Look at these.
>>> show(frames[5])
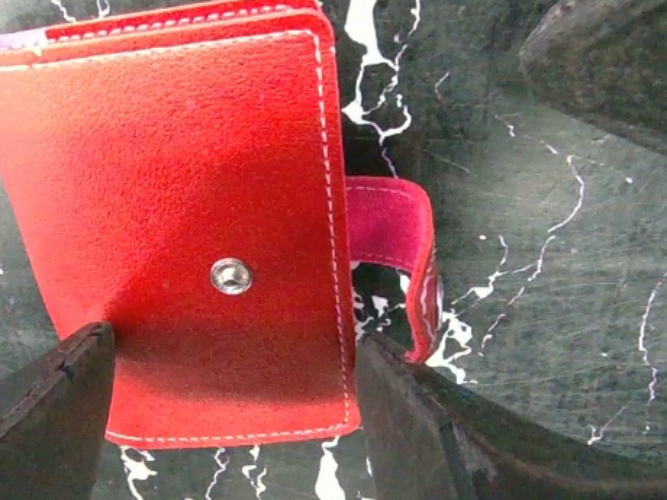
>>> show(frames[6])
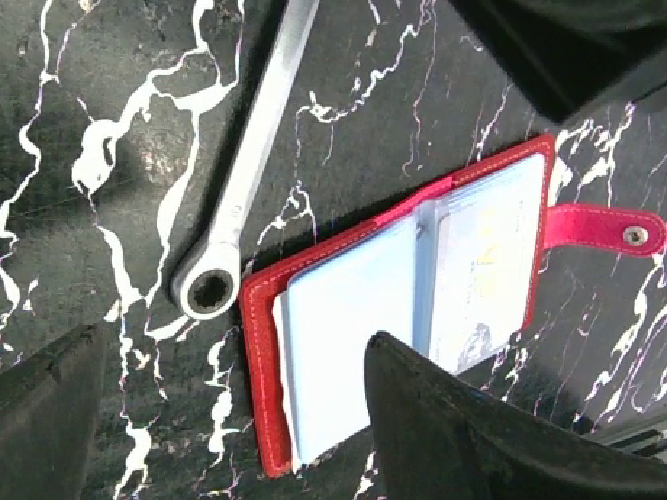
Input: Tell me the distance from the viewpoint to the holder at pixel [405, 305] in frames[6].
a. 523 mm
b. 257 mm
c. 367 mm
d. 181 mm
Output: b.
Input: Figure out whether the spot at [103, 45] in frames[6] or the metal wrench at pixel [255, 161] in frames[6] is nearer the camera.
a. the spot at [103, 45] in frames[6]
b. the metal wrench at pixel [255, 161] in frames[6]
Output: a.
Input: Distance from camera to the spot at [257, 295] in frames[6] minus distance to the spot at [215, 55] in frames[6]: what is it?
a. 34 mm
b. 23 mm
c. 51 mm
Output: a.
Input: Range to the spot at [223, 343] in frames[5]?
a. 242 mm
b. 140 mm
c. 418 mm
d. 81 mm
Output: b.
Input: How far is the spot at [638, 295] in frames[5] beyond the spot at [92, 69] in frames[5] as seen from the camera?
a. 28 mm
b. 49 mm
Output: b.
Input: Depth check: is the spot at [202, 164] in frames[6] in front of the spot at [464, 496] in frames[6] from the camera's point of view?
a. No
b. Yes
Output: a.
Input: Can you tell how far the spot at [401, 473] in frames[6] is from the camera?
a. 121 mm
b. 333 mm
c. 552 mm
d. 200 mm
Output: a.
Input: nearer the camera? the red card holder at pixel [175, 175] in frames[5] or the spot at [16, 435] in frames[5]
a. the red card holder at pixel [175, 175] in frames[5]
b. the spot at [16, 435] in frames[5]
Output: b.
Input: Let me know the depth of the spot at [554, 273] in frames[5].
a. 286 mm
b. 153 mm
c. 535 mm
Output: b.
